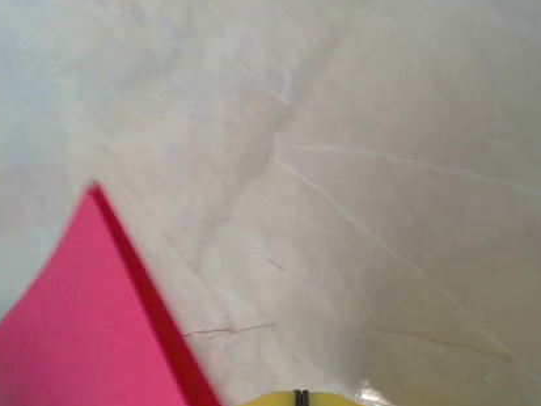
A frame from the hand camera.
pixel column 516, row 256 camera depth: 2.9 inches
depth excess of pixel column 176, row 387 over pixel column 497, row 83: 2.4 inches
true distance pixel column 404, row 351 to pixel column 274, row 126: 1.9 inches
straight-line distance pixel column 516, row 256 to pixel column 176, row 387: 3.7 inches
more distant: pixel column 173, row 266 or pixel column 459, row 366: pixel column 173, row 266
pixel column 404, row 351 observed depth: 3.5 inches
range to pixel column 274, row 126: 3.9 inches
